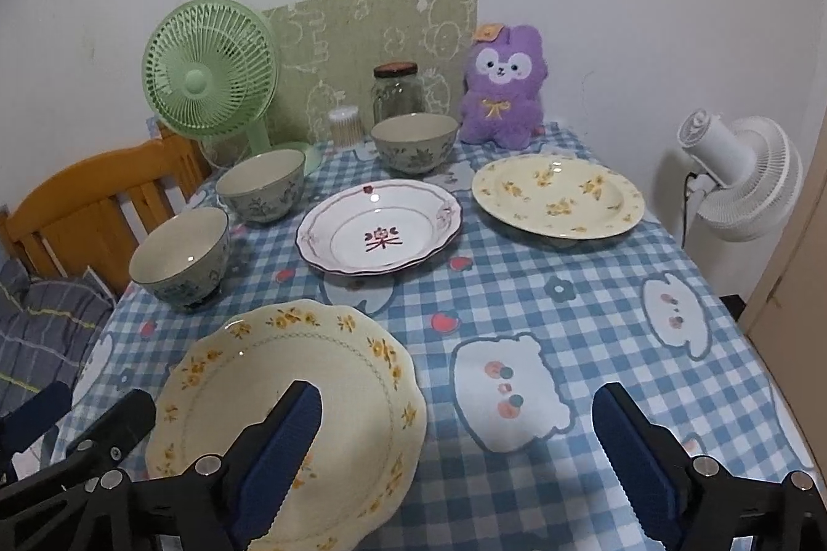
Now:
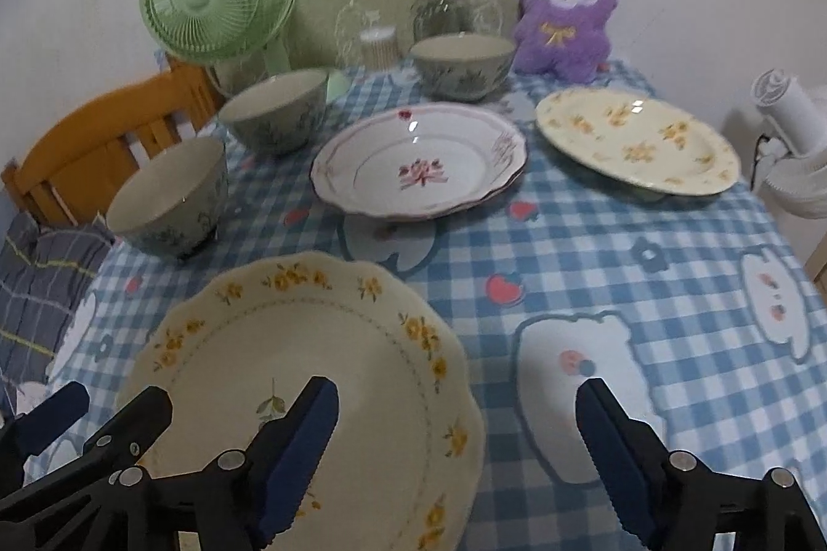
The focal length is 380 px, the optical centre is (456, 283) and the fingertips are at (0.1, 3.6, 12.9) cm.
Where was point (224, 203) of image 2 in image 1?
[226, 263]
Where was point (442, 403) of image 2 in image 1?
[399, 396]
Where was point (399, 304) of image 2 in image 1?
[368, 332]
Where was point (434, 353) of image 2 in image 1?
[392, 363]
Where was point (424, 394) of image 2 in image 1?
[386, 391]
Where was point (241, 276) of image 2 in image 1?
[249, 318]
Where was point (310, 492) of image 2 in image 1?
[305, 467]
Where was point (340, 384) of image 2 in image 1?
[321, 387]
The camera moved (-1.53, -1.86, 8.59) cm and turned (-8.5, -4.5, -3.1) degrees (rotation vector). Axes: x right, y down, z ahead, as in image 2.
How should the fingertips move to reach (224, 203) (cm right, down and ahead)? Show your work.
Same point in image 1: (226, 263)
Lens distortion: large, but it has little effect on this depth
Without the rotation = (226, 263) rotated by (8.5, 4.5, 3.1) degrees = (264, 196)
Parallax in x = 264 - 224 = 40 px
Pixels from centre = 264 - 456 = -192 px
Depth = (focal length * move right - pixels from centre * move ahead) / parallax = (380 * (-1.53) - (-192) * 8.59) / 40 = (-581.4 - (-1649.28)) / 40 = 1067.88 / 40 = 26.7 cm
Right of the camera ~ -19.2 cm
Down from the camera ~ -6.7 cm
From the fingertips = (right, down, depth) - fingertips = (-19.2, -6.7, 26.7) - (0.1, 3.6, 12.9) = (-19.3, -10.3, 13.8) cm
Would the fingertips close on that exact spot? no
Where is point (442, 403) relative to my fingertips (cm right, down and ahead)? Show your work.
Same point in image 1: (399, 396)
Lens distortion: small
Without the rotation = (399, 396) rotated by (8.5, 4.5, 3.1) degrees = (426, 334)
Parallax in y = 334 - 403 = -69 px
Pixels from centre = 334 - 283 = 51 px
Depth = (focal length * move down - pixels from centre * move ahead) / parallax = (380 * (-1.86) - 51 * 8.59) / (-69) = (-706.8 - 438.09) / (-69) = -1144.89 / (-69) = 16.6 cm
Right of the camera ~ -0.6 cm
Down from the camera ~ 5.4 cm
From the fingertips = (right, down, depth) - fingertips = (-0.6, 5.4, 16.6) - (0.1, 3.6, 12.9) = (-0.7, 1.8, 3.7) cm
Would the fingertips close on that exact spot? no
